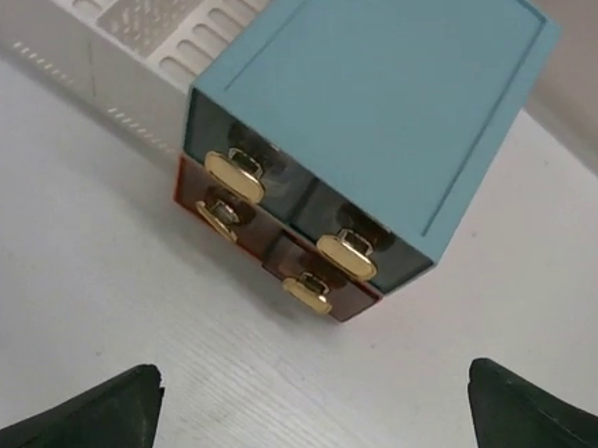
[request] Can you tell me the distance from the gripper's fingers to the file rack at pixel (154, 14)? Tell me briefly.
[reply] Around 37.1 centimetres, I'd say.
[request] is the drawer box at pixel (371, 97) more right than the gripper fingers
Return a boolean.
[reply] true
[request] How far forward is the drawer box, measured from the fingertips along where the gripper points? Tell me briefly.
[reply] It's 21.5 centimetres.
